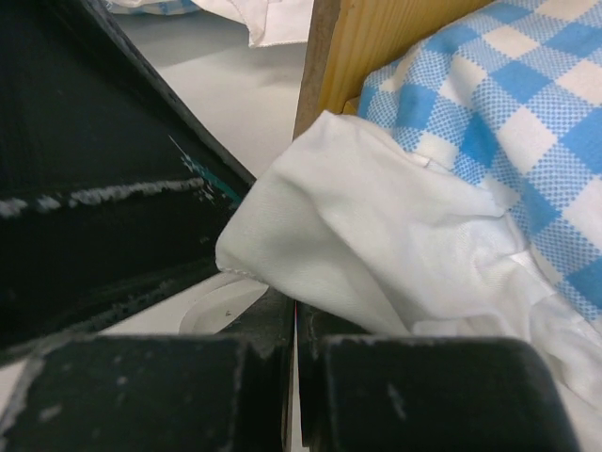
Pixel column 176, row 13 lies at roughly 239 mm from the camera.
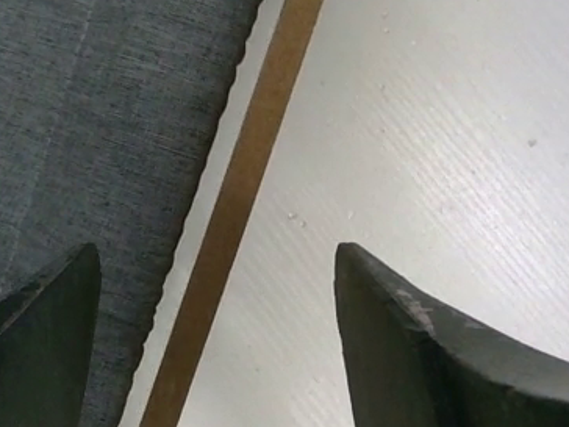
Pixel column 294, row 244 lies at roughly 264 mm from the camera.
